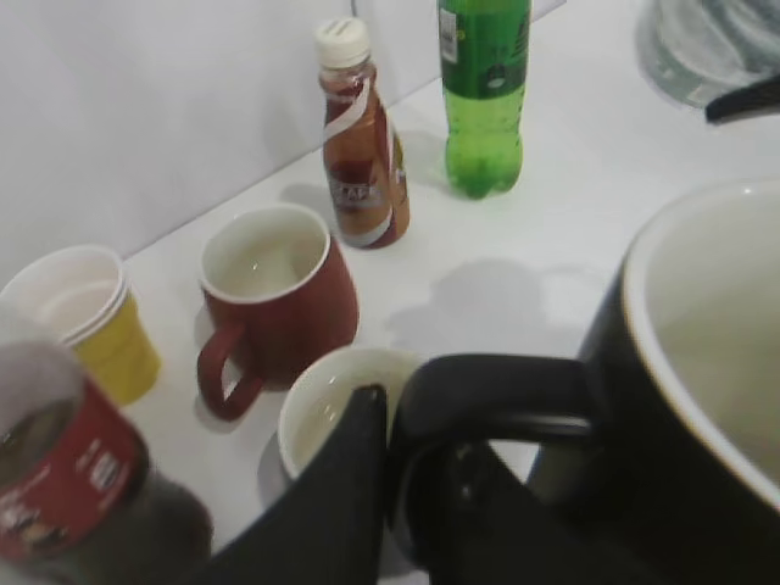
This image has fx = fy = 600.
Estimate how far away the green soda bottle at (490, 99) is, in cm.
42.3
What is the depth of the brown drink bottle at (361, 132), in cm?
40.3
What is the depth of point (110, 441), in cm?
21.5
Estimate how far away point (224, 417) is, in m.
0.340
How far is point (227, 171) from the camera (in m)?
0.505
